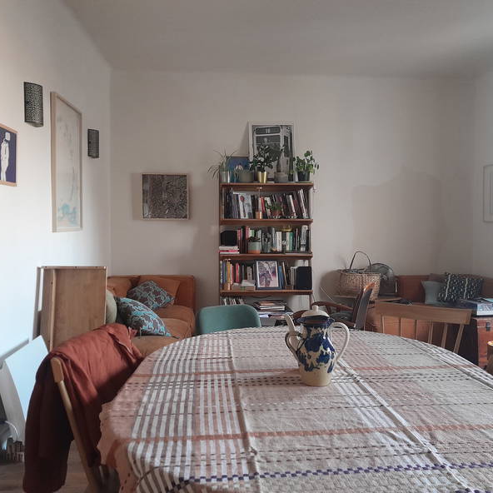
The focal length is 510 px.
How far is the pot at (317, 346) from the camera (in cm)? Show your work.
Endpoints: (317, 315), (317, 386)
True span ≈ 20.5 cm
Span in pixels = 386 - 315 = 71 px
Depth = focal length · true span / span in pixels = 510 · 20.5 / 71 = 147.3 cm
